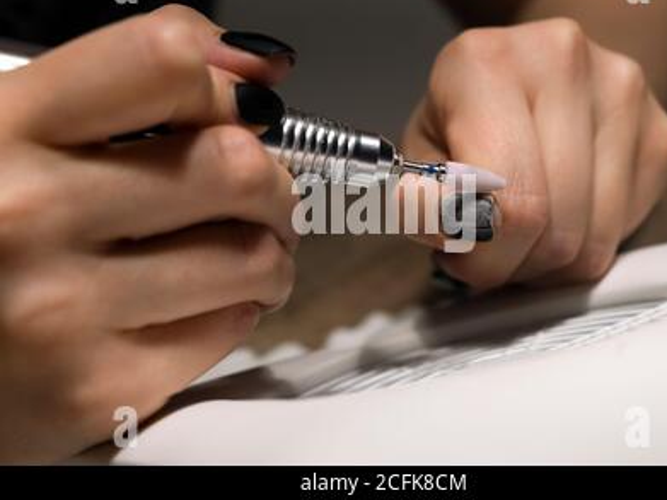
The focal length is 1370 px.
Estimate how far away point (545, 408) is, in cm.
32.7
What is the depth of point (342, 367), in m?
0.406
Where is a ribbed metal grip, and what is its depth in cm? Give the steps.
Pixel: (331, 149)
Endpoints: (265, 135), (398, 164)
Size in the image = √((398 - 265)² + (164 - 135)²) = 136 px
Actual size ≈ 3.6 cm
Distance from the camera = focal length · actual size / size in the image = 1370 · 3.6 / 136 = 36.3 cm
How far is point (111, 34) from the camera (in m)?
0.326
